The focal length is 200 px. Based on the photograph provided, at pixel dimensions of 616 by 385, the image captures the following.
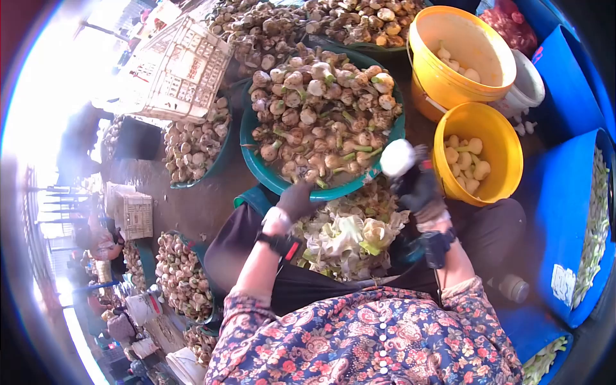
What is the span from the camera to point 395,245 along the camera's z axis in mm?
581

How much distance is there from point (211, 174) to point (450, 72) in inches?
42.22

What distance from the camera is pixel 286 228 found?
15.12 inches

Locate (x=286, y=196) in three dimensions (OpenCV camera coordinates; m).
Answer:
(-0.078, -0.002, 0.424)

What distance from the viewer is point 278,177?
2.155 ft

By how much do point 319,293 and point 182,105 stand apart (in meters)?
0.72

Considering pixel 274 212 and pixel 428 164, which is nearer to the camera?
pixel 428 164

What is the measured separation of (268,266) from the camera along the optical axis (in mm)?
349

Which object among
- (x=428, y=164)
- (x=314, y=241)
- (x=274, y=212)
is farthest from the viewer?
(x=314, y=241)

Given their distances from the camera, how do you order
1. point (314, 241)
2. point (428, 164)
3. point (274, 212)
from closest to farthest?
point (428, 164)
point (274, 212)
point (314, 241)

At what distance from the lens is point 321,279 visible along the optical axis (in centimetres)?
50.1

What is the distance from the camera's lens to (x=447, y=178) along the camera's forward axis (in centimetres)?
39.5

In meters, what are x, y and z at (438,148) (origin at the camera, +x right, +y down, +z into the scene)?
(0.274, -0.116, 0.402)

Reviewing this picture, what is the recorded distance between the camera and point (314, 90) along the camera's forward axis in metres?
0.51

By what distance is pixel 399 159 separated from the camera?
1.007 feet

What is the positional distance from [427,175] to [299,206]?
0.26 m

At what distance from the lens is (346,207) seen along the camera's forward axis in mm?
598

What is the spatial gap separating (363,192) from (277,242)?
336 mm

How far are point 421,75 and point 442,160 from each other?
0.820 ft

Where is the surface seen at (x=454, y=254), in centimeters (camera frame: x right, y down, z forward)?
(23.9, 10.1, 28.8)

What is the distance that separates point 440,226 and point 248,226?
456mm
